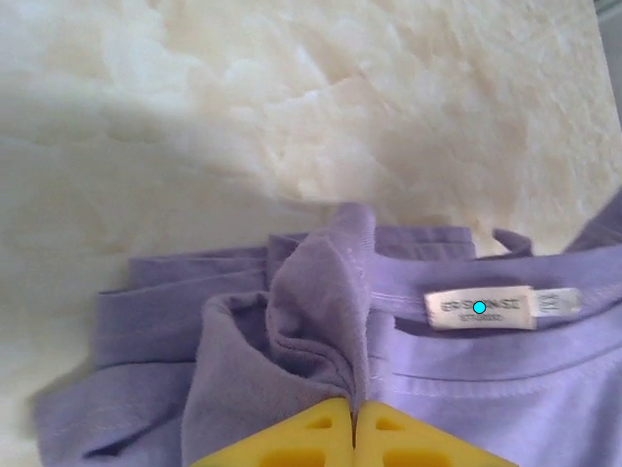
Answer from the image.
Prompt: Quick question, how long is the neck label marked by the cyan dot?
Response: 5.7cm

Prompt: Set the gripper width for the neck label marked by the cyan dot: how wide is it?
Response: 1.6cm

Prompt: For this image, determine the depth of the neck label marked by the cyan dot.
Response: 17.1cm

